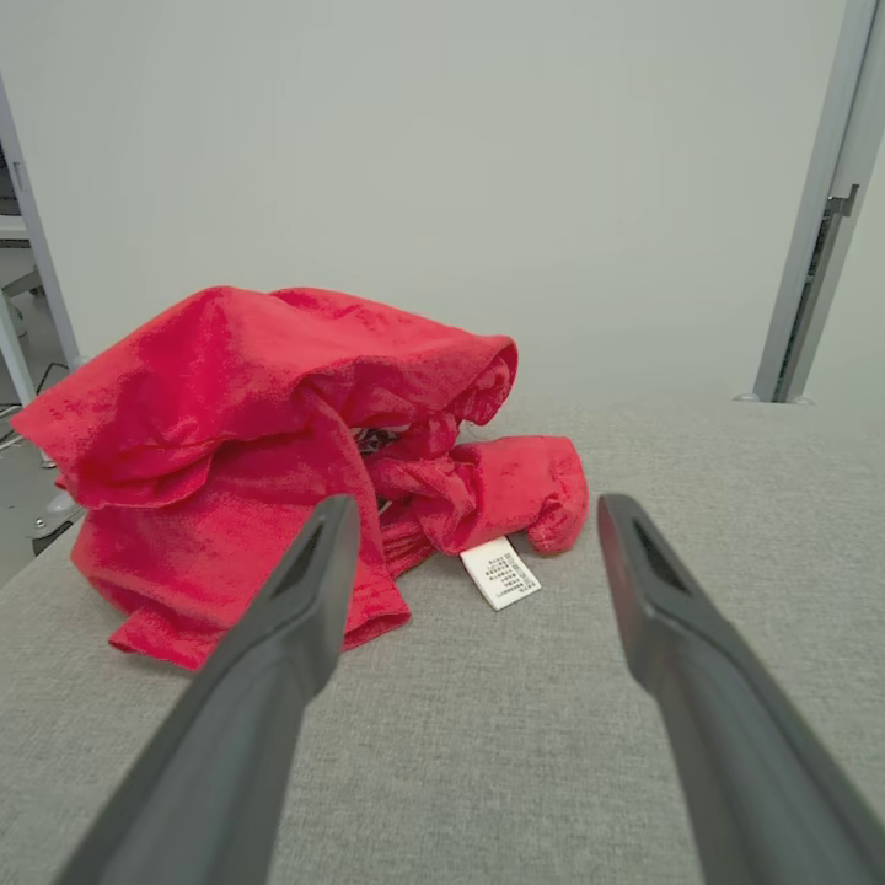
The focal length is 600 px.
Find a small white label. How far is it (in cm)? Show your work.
Pixel: (504, 579)
Edges: (483, 544), (517, 599)
Size in the image = √((517 − 483)² + (599 − 544)²) = 65 px
True size ≈ 3.0 cm
Depth = focal length × true size ÷ size in the image = 600 × 3.0 ÷ 65 = 27.7 cm
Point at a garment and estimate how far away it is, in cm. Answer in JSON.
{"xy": [198, 428], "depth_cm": 23.9}
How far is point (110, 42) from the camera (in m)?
0.679
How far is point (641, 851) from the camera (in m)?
0.181
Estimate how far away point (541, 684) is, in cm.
22.8
